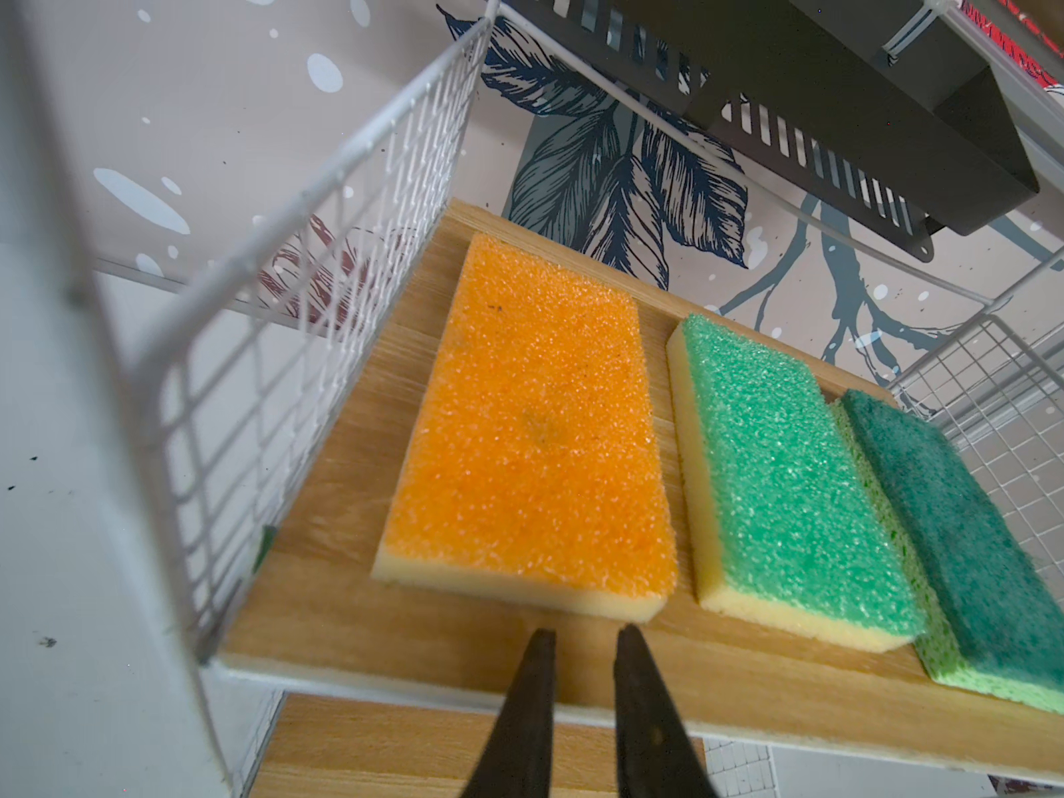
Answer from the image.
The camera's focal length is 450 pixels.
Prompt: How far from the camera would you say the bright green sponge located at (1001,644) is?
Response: 144 mm

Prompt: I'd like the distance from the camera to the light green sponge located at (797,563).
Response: 129 mm

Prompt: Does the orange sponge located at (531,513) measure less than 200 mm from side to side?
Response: yes

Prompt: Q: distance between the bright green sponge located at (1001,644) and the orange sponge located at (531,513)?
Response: 160 mm

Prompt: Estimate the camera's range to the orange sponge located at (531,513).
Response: 105 mm

